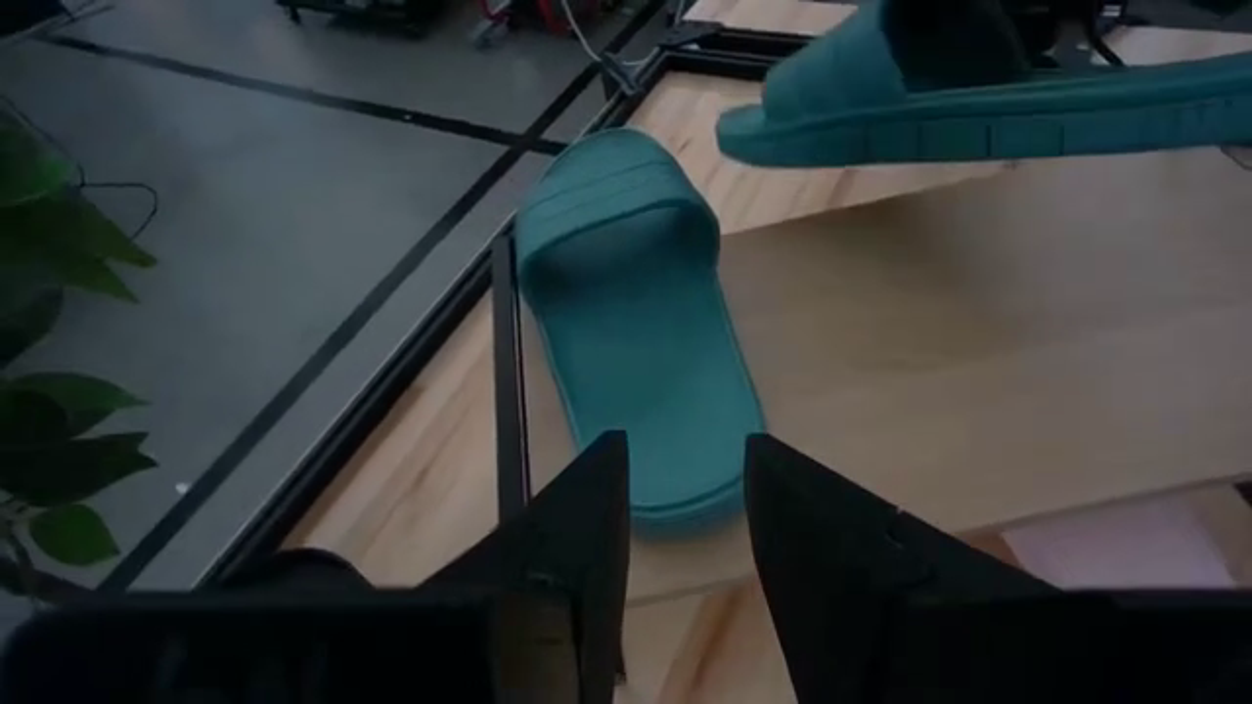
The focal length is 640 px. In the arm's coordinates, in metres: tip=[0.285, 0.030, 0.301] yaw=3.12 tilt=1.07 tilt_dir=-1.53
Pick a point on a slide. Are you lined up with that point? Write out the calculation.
Slide: at (998, 108)
Where the gripper would land if lowered straight down: (709, 702)
Offset right in the image: about 0.125 m
Offset up in the image: about 0.170 m
Image right, in the arm's axes = (cos(yaw), sin(yaw)) = (cos(3.12), sin(3.12)) = (-1.000, 0.022)
Image up, in the arm's axes = (-sin(yaw), cos(yaw)) = (-0.022, -1.000)
Move = offset right * image right + offset up * image up = 0.125 * (-1.000, 0.022) + 0.170 * (-0.022, -1.000) = (-0.129, -0.167) m
Target = tip + move = (0.285, 0.030) + (-0.129, -0.167) = (0.156, -0.137) m
Distance to move = sqrt((-0.129)^2 + (-0.167)^2) = 0.211 m
Lined up (within 0.02 m)? 0.211 >= 0.02, so no
